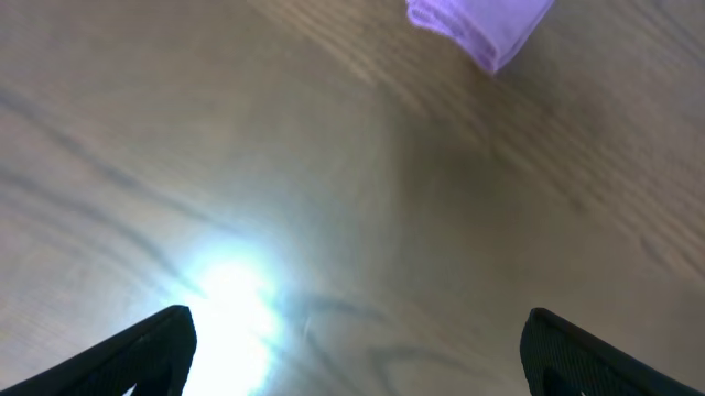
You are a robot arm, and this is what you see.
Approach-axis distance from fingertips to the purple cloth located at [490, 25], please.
I'd say 10.3 in.
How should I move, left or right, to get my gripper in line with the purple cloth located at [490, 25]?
From what I can see, right.
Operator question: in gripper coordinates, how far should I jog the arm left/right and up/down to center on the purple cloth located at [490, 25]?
Move the gripper 4.5 in right and 2.8 in up.
